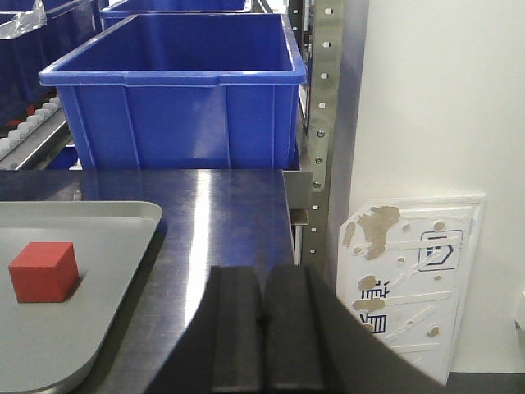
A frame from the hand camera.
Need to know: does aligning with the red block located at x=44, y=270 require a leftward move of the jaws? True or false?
true
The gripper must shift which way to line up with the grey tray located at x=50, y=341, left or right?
left
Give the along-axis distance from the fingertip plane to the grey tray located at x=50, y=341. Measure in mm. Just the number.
136
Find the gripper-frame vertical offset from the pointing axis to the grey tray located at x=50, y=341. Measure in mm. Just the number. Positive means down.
143
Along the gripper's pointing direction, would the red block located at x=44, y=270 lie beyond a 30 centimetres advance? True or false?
false
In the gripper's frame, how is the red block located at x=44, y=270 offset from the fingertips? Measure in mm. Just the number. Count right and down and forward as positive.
-168, 108, 174
